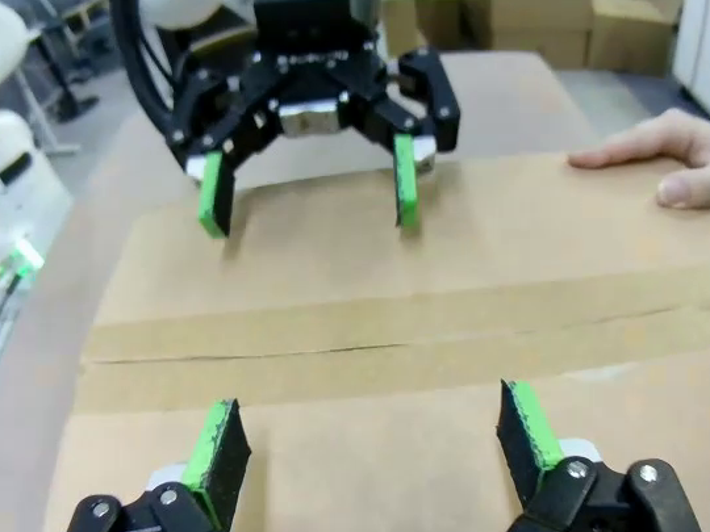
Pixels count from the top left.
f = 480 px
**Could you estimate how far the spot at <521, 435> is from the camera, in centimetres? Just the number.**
11.0

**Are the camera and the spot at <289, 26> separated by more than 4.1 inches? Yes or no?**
Yes.

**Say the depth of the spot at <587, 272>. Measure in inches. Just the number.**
7.2

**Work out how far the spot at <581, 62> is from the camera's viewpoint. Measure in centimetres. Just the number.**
229.7

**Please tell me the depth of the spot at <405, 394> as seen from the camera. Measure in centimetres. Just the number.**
15.2

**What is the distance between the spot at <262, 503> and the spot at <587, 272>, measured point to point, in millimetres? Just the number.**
151

